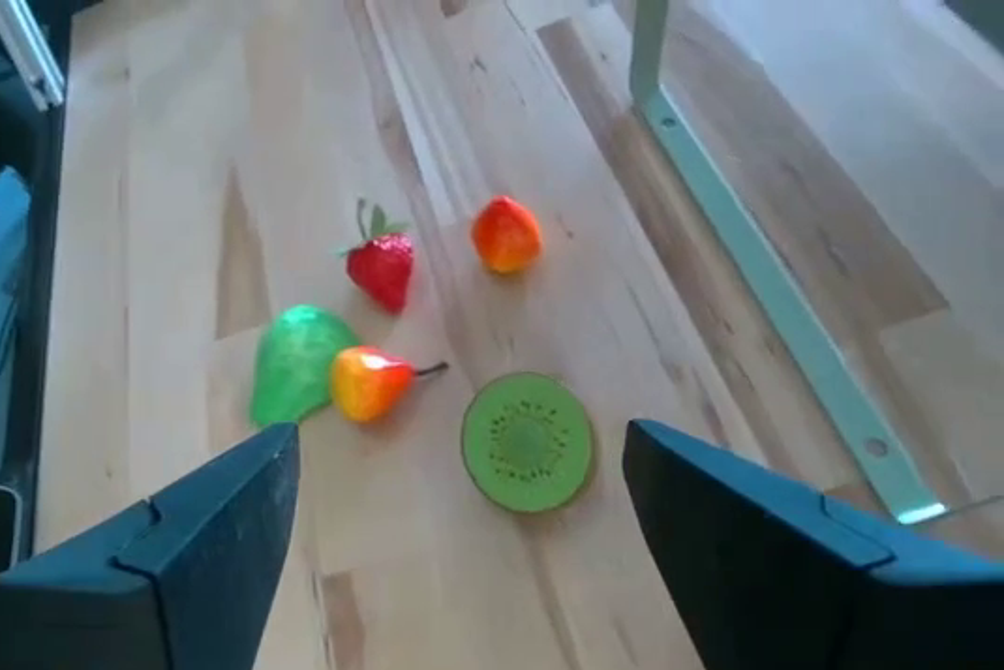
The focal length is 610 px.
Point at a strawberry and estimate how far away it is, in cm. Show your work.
Pixel: (380, 259)
Opposite edges: (352, 249), (412, 265)
Size in pixels = sqrt((412 - 352)^2 + (265 - 249)^2) = 62 px
Real size: about 2.8 cm
Distance = focal length * real size / size in pixels = 610 * 2.8 / 62 = 27.5 cm
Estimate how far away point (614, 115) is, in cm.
30.8
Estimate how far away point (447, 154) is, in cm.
32.4
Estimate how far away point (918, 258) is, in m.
0.238
